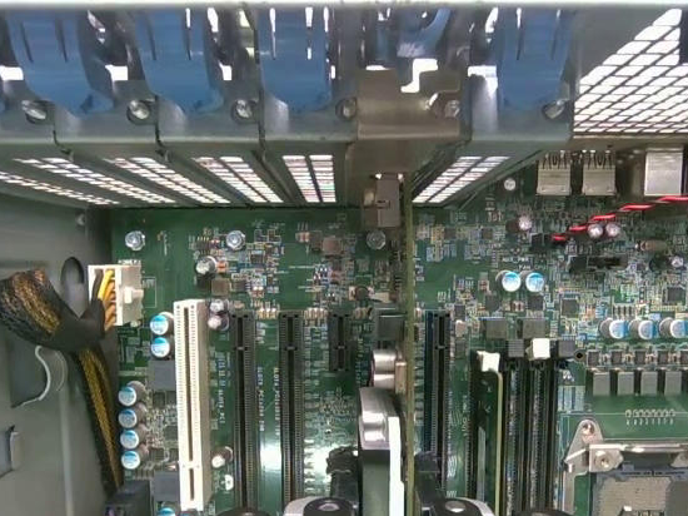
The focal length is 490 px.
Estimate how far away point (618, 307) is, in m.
0.209
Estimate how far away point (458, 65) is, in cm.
9.4
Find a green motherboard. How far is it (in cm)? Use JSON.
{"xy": [293, 277], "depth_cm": 20.6}
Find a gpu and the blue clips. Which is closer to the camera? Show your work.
Gpu: pixel (380, 462), depth ≈ 13.0 cm
Blue clips: pixel (293, 50), depth ≈ 8.1 cm
Depths: 8.1 < 13.0
Closer to the camera: blue clips
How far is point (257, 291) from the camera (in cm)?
20.6
